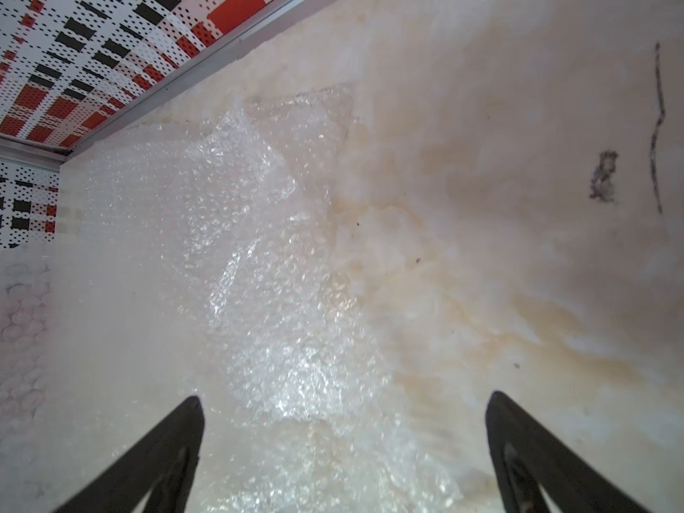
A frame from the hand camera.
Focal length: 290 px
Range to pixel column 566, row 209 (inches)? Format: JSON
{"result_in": 5.2}

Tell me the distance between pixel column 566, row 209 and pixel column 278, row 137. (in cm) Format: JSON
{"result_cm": 19.0}

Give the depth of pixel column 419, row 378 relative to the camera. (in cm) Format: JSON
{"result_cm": 15.9}

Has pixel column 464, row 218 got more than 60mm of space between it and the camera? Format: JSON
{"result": true}

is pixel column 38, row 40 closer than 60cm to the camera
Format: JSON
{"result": true}

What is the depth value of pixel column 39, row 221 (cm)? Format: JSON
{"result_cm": 53.6}

